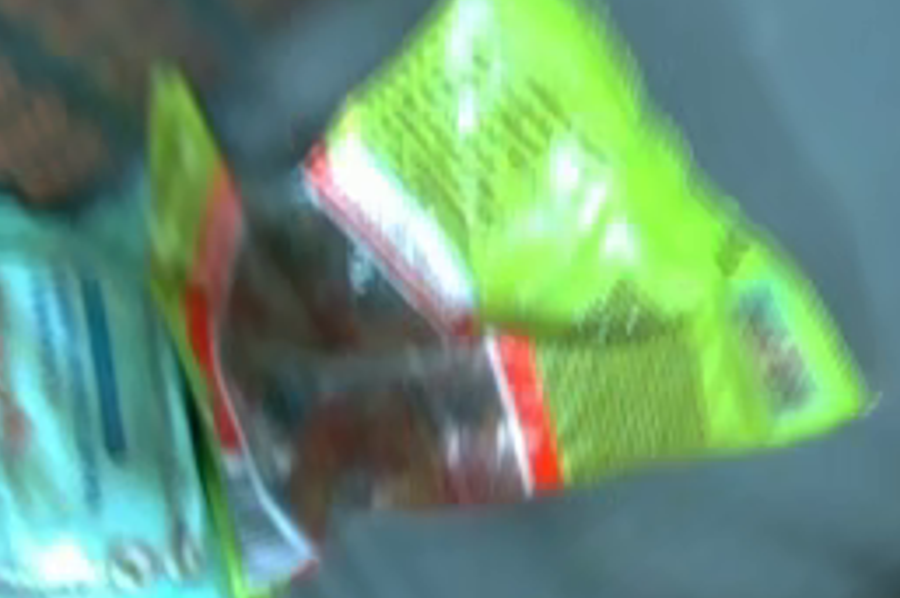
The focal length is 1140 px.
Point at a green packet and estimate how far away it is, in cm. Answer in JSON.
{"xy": [495, 319], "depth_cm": 28.7}
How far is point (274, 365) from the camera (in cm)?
29.1
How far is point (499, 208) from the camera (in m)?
0.280
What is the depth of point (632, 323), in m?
0.287
